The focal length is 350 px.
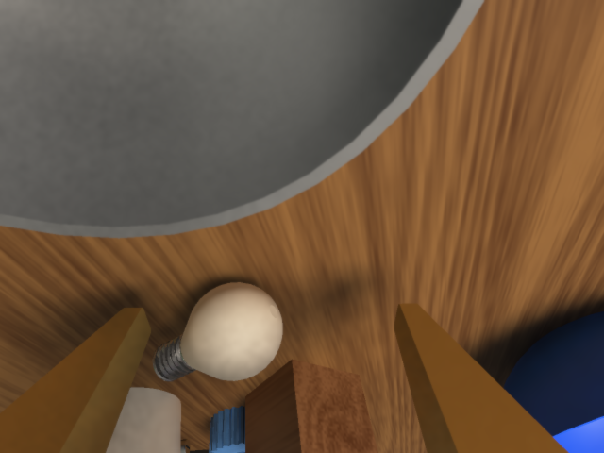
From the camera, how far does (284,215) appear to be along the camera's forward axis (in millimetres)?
132

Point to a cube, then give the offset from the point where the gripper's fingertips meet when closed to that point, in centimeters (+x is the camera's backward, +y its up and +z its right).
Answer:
(309, 412), offset (-5.6, -6.7, 1.5)

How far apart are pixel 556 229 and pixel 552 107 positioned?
0.067 meters

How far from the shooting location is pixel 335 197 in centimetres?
13.0

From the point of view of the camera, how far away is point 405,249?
154 millimetres

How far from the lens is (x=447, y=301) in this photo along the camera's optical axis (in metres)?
0.187

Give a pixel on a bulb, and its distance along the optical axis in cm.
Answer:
[225, 336], 12.6 cm

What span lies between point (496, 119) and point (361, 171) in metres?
0.047

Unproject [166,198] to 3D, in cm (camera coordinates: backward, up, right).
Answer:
(-7.5, 0.6, -2.9)

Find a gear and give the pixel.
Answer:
(227, 431)

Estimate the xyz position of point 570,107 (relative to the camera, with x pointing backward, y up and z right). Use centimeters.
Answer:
(-11.6, 3.9, 8.9)

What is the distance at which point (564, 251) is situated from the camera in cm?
16.9

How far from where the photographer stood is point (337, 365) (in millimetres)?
222

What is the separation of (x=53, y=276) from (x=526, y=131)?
184 millimetres

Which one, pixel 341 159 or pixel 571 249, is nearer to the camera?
pixel 341 159

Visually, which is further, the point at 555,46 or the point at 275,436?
the point at 275,436

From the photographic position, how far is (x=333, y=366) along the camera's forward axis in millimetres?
222

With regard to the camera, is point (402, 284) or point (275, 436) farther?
point (275, 436)

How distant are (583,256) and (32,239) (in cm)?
24.1

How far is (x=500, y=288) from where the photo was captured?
0.184m
